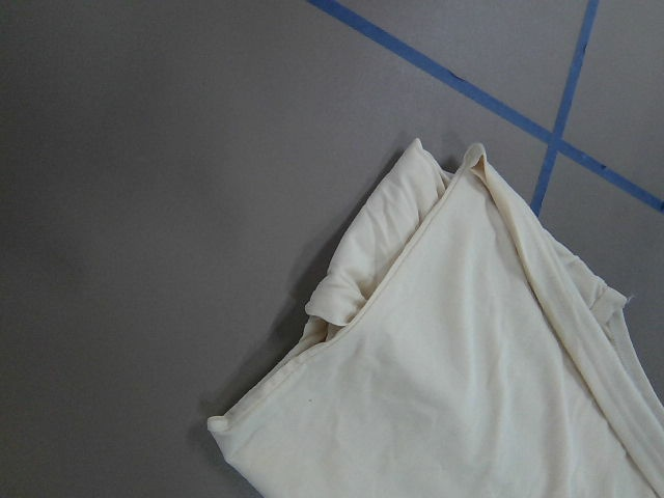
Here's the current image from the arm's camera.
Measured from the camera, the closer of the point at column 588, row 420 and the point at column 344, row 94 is the point at column 344, row 94.
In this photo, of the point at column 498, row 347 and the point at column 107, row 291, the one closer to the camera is the point at column 107, row 291.
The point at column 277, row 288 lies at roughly 28.7 cm from the camera.
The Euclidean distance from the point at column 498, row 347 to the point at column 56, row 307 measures 27.6 cm.
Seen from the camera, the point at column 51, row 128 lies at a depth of 24.6 cm.
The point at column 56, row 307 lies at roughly 24.7 cm from the camera.
